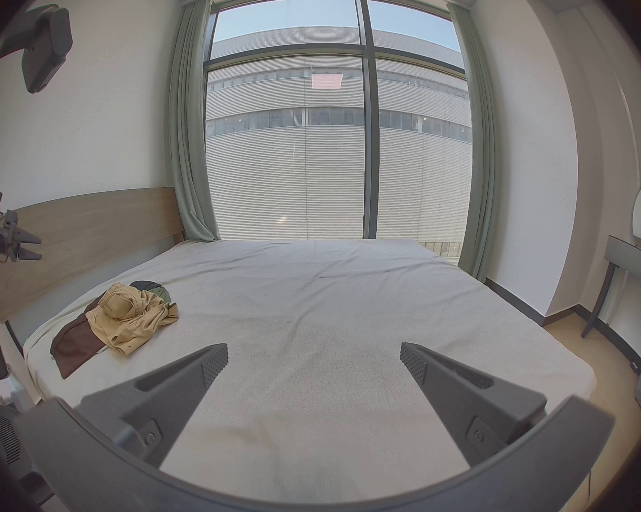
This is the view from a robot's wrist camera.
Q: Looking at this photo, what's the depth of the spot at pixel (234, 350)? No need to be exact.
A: Around 414 mm.
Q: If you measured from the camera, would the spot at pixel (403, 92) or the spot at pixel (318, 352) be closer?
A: The spot at pixel (318, 352) sits closer.
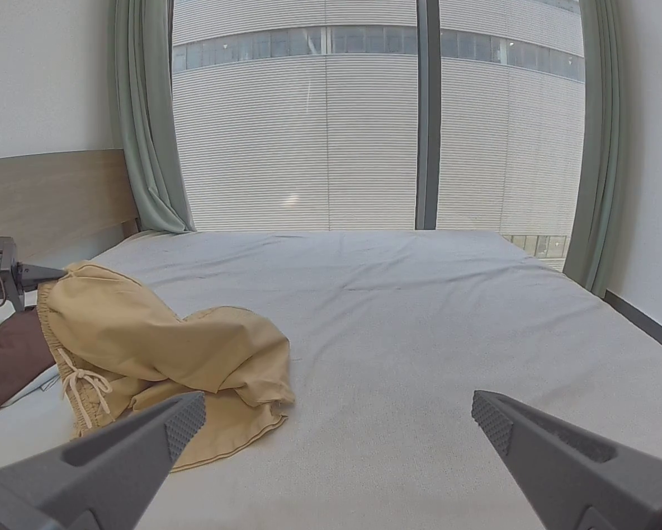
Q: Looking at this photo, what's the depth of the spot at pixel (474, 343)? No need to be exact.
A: Around 549 mm.
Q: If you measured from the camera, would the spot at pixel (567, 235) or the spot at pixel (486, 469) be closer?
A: The spot at pixel (486, 469) sits closer.
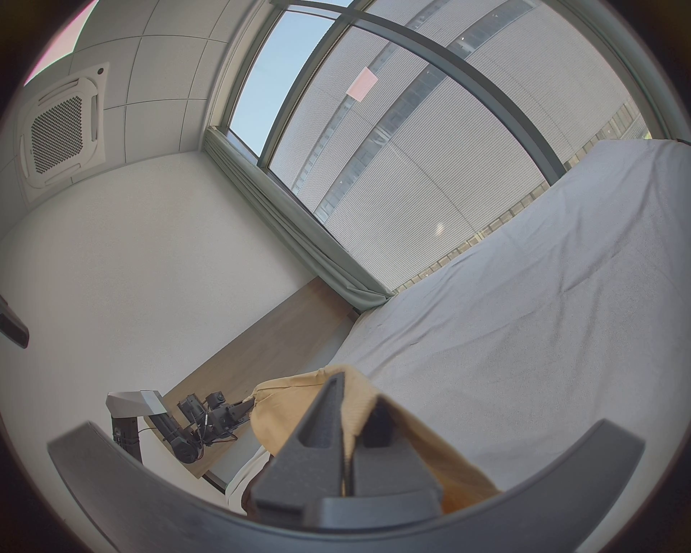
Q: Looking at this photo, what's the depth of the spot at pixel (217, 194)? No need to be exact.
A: Around 1435 mm.
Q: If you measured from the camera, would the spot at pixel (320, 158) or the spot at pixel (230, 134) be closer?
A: The spot at pixel (320, 158) sits closer.
